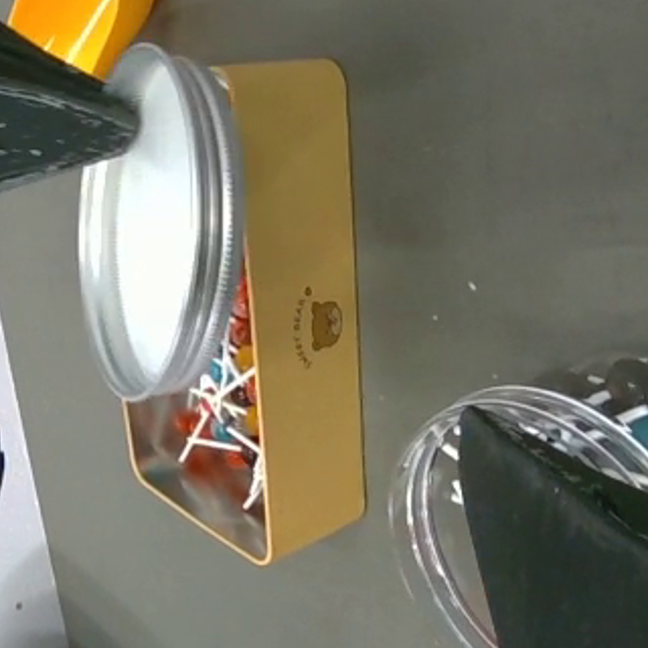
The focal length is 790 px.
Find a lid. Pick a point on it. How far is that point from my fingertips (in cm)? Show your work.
Where the fingertips would meet: at (226, 429), depth ≈ 14.9 cm
Lid: at (163, 203), depth ≈ 19.6 cm
Ahead = object depth - fingertip depth = 19.6 - 14.9 = 4.7 cm
Right of the fingertips ≈ -1.5 cm
Down from the fingertips ≈ -5.0 cm
Total distance = sqrt(ahead^2 + right^2 + down^2) = sqrt(4.7^2 + (-1.5)^2 + (-5.0)^2) = 7.0 cm
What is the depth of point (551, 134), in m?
0.22
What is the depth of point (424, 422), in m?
0.29
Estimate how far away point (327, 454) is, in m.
0.31
